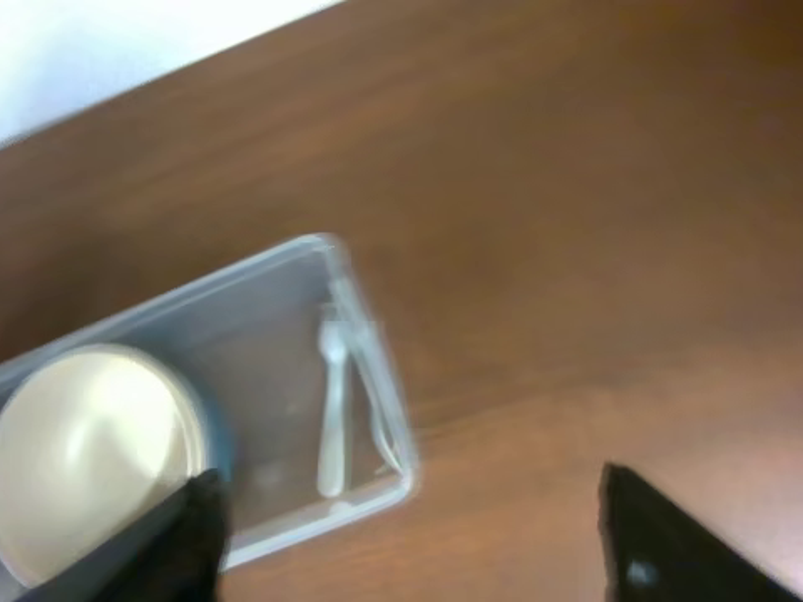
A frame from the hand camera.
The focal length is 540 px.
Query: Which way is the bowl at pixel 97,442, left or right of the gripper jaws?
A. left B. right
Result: A
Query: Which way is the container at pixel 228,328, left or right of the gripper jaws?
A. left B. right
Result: A
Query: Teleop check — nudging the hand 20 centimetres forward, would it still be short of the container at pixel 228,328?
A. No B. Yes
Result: B
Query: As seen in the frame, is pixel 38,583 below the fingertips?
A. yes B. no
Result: A
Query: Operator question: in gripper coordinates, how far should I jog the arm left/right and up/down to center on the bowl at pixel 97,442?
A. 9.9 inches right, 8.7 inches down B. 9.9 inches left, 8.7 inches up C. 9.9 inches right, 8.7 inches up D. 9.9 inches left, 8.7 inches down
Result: D
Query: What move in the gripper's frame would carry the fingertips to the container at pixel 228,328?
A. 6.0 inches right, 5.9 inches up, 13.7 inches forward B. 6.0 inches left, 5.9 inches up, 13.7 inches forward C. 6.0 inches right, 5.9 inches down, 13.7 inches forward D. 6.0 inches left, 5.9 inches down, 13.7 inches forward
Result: D
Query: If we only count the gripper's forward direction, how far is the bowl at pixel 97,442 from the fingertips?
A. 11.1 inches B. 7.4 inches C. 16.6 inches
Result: A
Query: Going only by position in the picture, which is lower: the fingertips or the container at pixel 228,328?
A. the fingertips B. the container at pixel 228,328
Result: A
